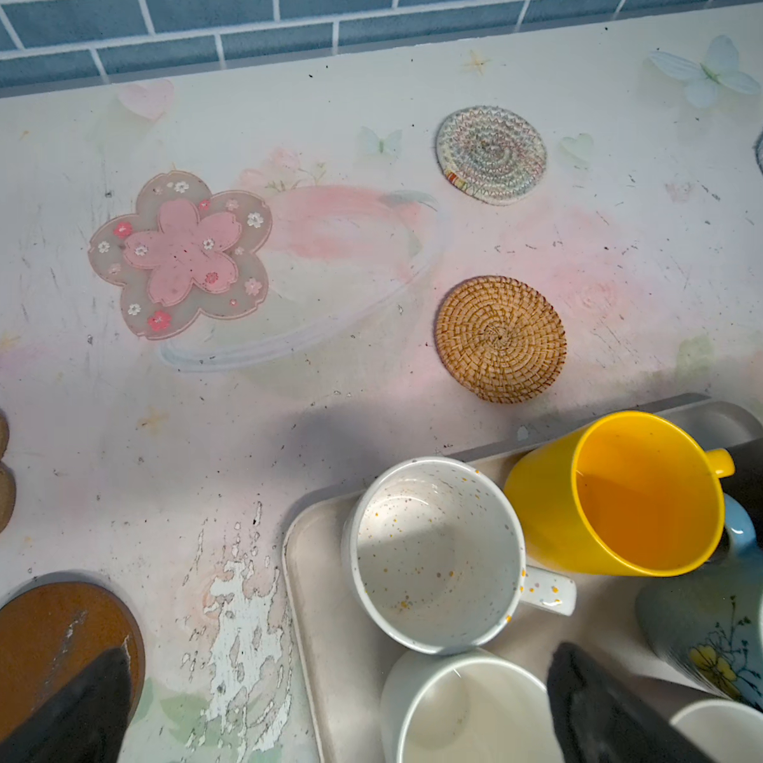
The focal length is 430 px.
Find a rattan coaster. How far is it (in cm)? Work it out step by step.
Position in the image: (499, 329)
Edges: (445, 299), (555, 377)
Apparent size = √((555 - 445)² + (377 - 299)²) = 135 px
True size ≈ 10.6 cm
Distance = focal length · true size / apparent size = 430 · 10.6 / 135 = 33.8 cm
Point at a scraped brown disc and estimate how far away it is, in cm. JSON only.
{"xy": [62, 624], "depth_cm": 27.5}
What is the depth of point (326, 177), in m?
0.39
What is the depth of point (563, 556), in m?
0.25
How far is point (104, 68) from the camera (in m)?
0.44
